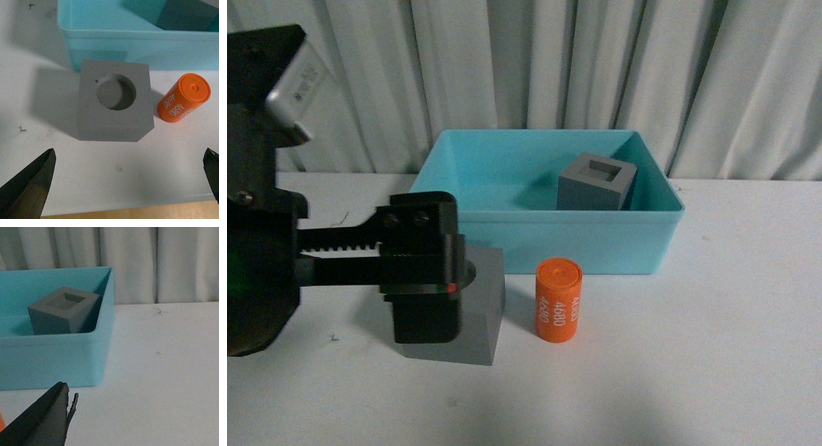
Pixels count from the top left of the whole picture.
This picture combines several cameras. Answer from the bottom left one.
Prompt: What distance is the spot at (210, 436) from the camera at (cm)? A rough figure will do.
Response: approximately 39cm

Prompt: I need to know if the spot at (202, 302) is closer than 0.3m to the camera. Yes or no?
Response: no

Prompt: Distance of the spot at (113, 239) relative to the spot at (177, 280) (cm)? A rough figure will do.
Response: approximately 16cm

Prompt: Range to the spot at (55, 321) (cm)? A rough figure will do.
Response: approximately 52cm

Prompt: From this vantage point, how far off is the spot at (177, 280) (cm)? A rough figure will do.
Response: approximately 64cm

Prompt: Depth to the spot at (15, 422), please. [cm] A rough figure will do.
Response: approximately 8cm

